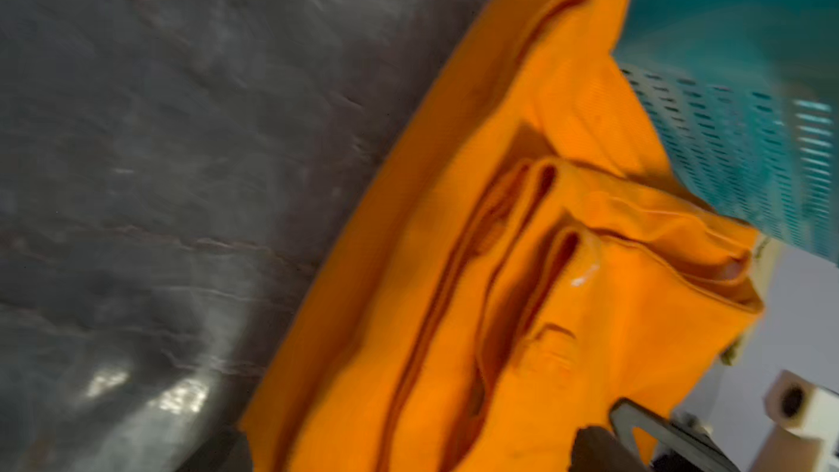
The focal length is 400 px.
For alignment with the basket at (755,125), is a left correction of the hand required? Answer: nope
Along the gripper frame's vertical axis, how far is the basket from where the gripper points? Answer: up by 4.6 centimeters
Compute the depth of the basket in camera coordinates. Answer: 16.8 centimeters
